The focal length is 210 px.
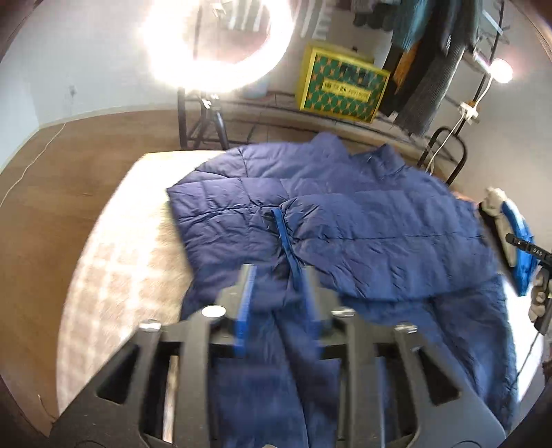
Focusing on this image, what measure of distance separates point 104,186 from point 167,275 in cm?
78.8

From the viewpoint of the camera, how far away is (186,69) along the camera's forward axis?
12.13 inches

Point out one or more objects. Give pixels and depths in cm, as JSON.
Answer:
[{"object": "table", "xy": [114, 241], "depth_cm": 23.4}, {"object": "navy quilted jacket", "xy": [345, 220], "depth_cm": 27.8}]

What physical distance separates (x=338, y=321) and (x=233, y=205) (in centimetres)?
22.0

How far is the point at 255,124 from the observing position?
1070 mm

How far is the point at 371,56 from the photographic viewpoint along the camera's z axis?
708 mm

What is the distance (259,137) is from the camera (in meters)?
1.002

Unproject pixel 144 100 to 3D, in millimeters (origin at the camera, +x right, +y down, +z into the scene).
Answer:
(-920, -824, 1090)

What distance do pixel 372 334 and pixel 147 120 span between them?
1.455m

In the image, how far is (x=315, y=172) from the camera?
34.5 centimetres

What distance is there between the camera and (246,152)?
0.352 m

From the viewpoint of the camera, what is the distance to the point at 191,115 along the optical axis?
1.049m

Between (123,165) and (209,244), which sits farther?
(123,165)

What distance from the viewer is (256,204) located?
273 mm

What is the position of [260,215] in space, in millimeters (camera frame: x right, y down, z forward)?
(-21, -4, 262)

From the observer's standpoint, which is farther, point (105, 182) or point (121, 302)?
point (105, 182)

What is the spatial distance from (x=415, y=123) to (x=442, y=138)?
0.672m

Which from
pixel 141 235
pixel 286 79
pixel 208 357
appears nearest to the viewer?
pixel 208 357
